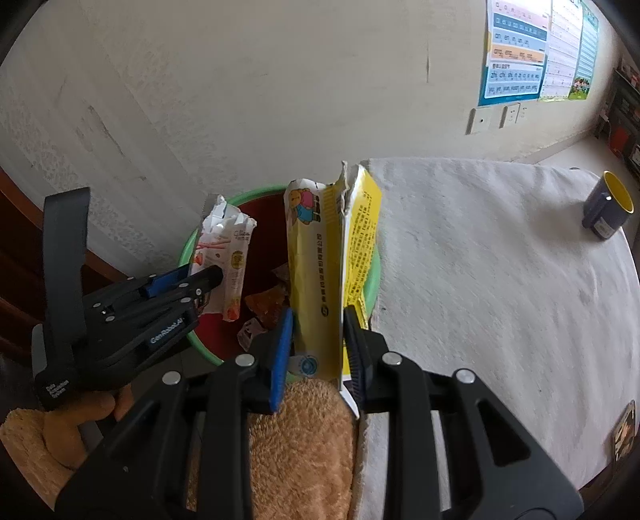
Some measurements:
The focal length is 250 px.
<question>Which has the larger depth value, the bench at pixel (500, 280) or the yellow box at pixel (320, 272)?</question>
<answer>the bench</answer>
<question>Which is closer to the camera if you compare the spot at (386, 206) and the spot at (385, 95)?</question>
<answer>the spot at (386, 206)</answer>
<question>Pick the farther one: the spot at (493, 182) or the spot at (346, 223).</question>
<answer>the spot at (493, 182)</answer>
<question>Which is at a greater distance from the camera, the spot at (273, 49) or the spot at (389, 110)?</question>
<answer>the spot at (389, 110)</answer>
